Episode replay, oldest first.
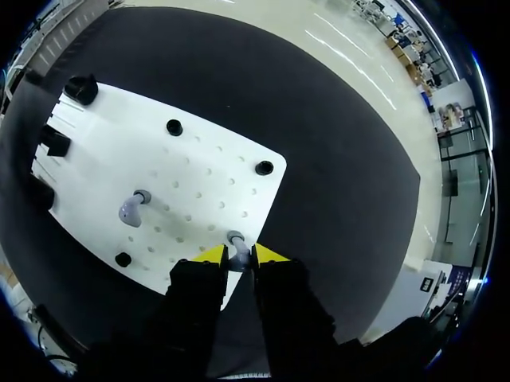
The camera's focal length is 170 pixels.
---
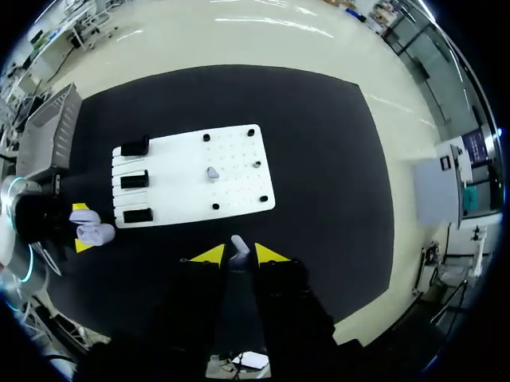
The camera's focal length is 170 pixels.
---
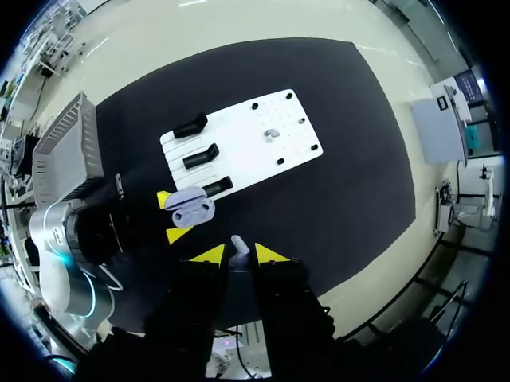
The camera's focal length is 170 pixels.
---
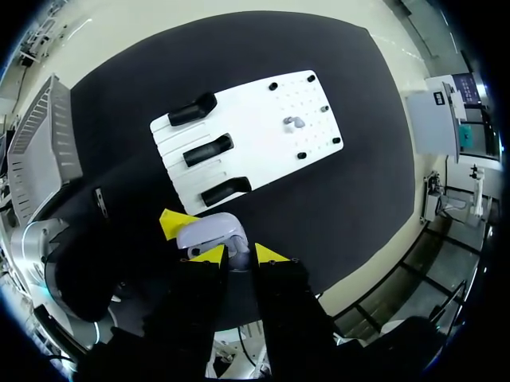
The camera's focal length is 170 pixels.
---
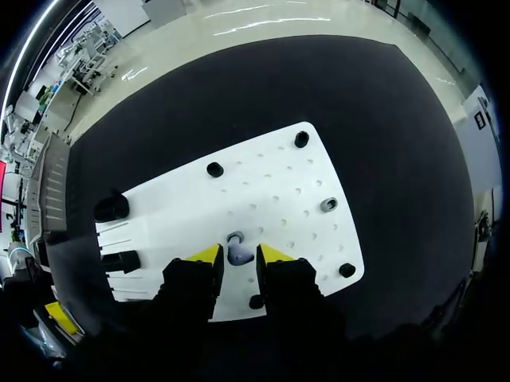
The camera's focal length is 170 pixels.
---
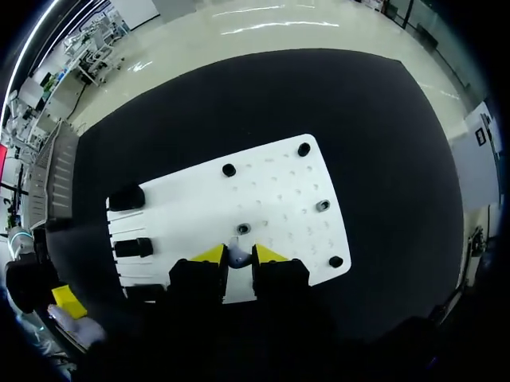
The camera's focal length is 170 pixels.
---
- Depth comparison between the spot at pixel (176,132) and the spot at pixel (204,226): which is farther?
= spot at pixel (176,132)
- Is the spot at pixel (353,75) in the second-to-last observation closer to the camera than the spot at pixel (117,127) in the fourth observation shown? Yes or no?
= Yes
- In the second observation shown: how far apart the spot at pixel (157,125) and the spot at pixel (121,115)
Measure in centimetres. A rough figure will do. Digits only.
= 11
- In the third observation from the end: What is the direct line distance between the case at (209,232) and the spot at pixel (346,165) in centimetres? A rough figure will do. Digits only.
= 29
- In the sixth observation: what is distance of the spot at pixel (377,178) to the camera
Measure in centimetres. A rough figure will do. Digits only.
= 15
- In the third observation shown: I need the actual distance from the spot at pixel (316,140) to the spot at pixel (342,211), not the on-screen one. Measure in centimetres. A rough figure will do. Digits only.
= 16
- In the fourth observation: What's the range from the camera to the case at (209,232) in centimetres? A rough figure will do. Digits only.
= 11
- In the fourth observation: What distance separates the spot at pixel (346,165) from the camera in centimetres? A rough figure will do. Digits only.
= 28
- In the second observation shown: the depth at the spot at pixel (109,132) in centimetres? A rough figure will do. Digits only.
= 26
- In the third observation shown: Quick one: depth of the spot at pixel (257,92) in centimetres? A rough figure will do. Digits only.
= 31
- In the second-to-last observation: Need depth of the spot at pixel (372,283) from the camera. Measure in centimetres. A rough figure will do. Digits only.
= 11
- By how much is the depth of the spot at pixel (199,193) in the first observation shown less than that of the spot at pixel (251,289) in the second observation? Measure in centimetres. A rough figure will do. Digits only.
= 13
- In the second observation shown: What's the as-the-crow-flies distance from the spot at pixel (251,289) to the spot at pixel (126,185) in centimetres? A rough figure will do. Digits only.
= 28
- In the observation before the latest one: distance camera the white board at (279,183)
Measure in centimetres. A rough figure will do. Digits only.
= 14
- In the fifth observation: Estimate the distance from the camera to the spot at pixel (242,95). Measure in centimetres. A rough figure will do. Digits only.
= 17
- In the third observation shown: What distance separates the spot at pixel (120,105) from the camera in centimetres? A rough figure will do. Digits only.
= 29
